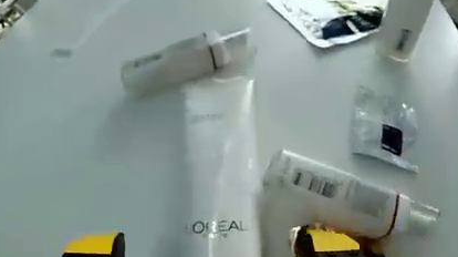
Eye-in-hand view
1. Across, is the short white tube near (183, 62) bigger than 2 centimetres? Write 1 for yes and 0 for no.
1
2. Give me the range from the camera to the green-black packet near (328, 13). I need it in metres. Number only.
0.221
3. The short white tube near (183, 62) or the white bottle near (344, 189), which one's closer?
white bottle
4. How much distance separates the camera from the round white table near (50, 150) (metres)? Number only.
0.201
